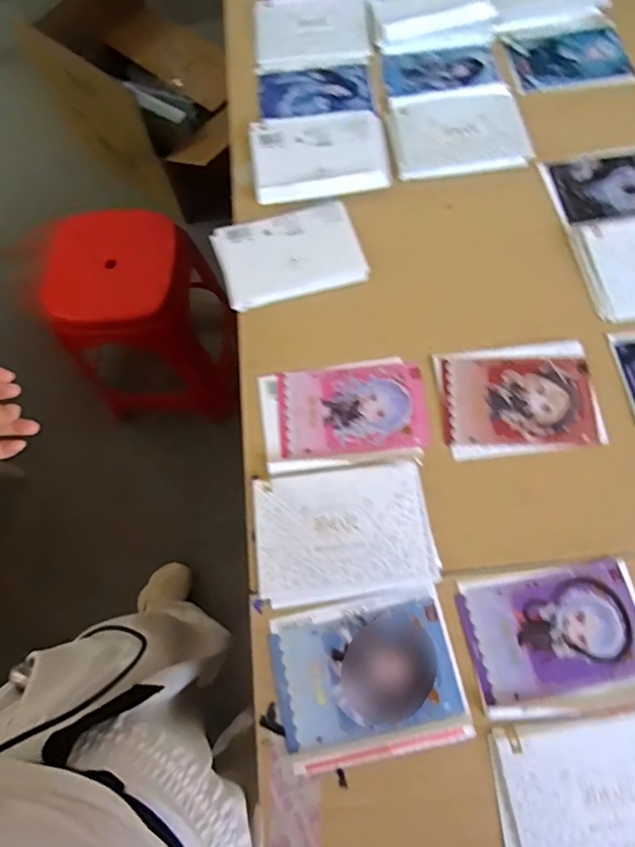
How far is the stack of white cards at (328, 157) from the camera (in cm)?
75.5
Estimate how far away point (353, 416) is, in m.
0.615
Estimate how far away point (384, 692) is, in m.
0.523
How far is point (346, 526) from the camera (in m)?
0.558
